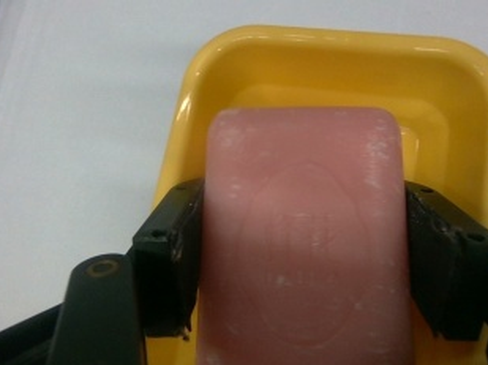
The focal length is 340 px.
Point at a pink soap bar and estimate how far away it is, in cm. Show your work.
Position in the image: (304, 313)
Endpoints: (204, 243), (405, 243)
Span in the image = 405 - 204 = 201 px
Physical span ~ 4.5 cm
Distance = focal length * physical span / span in the image = 340 * 4.5 / 201 = 7.6 cm
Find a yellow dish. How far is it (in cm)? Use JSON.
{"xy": [427, 78], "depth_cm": 10.3}
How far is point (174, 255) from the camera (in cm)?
6.7
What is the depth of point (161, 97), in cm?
14.8
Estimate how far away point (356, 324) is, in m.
0.070
